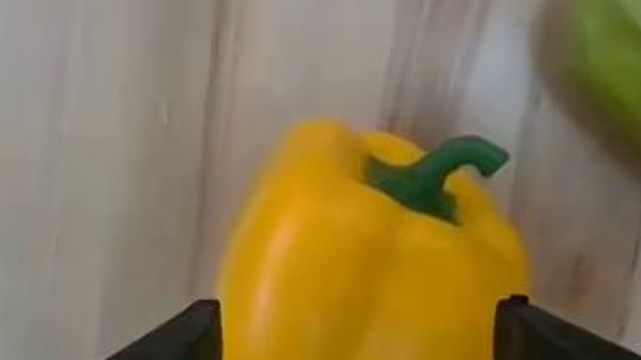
Between point (583, 34) and point (268, 276), the one closer to the camera is point (268, 276).
The distance from the camera to point (140, 244) is 8.1 inches.
In terms of distance to the camera, between point (364, 308) and point (106, 213) the larger belongs to point (106, 213).
